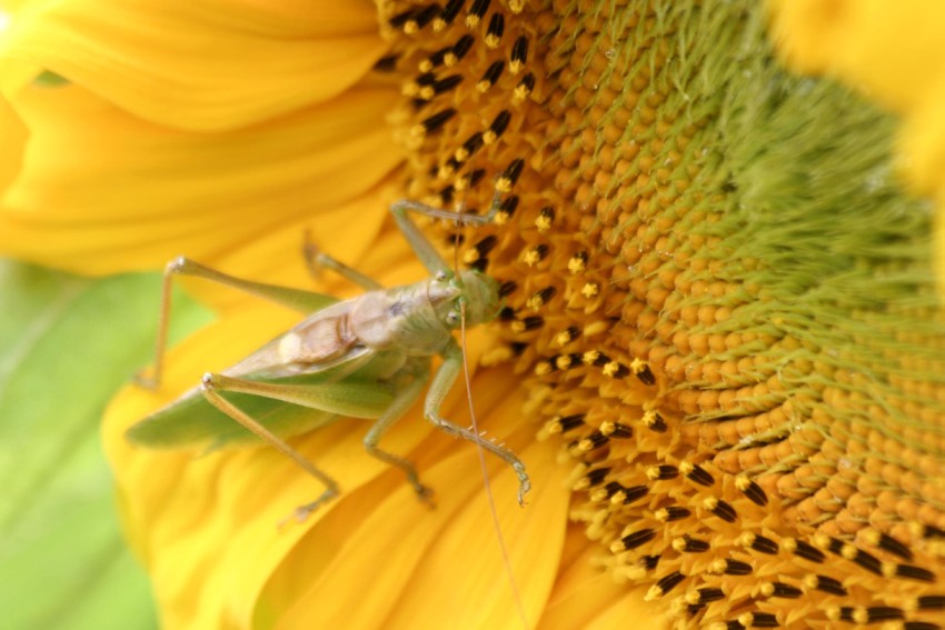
Input: Okay, and how long is the green katydid @ (337, 361), in cm?
Output: 3.7 cm.
Input: Camera distance of the green katydid @ (337, 361), in cm?
Output: 15.7 cm.
